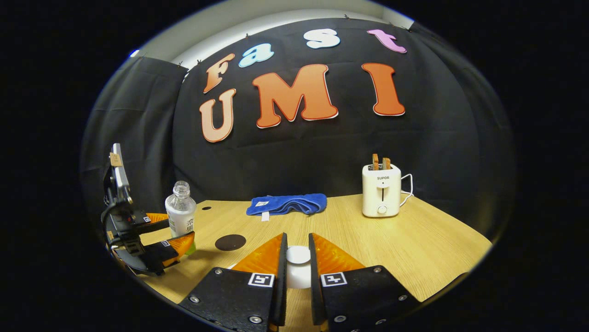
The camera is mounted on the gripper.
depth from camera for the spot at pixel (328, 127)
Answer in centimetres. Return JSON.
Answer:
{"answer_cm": 54.2}
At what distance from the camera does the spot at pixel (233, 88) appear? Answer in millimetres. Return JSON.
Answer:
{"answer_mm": 626}
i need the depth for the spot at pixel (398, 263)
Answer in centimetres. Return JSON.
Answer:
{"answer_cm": 15.8}
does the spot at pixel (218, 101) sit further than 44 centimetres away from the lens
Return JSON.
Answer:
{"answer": true}
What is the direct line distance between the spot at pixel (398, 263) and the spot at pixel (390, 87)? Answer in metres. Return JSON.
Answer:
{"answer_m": 0.646}
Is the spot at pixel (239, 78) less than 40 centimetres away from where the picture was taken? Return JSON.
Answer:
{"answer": false}
